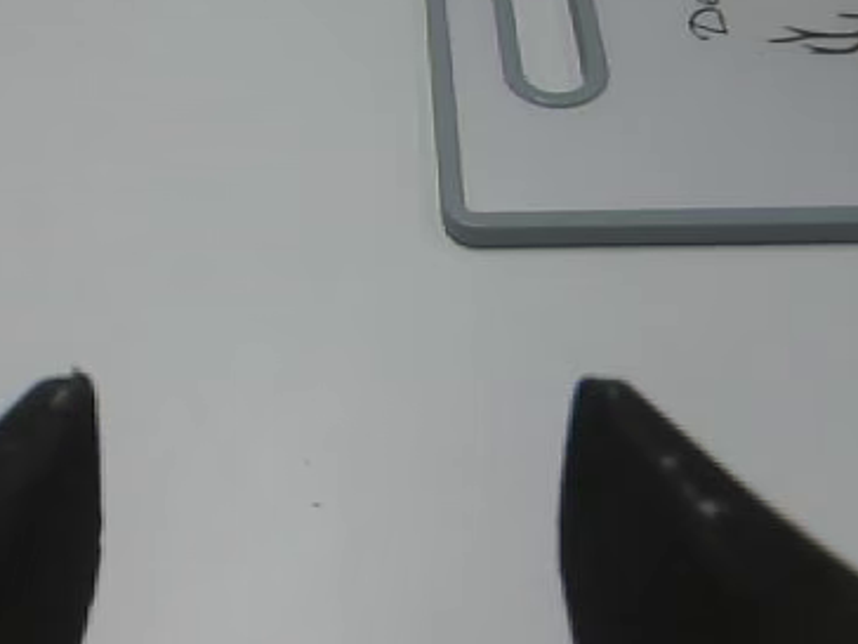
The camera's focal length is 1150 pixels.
What's the distance from my viewpoint to the board located at (434,53) (m)? Tell me briefly.
Answer: Roughly 0.461 meters from the viewpoint.
Check whether the board located at (434,53) lies right of the TCP. Write 1 for yes and 0 for no.
Answer: 1
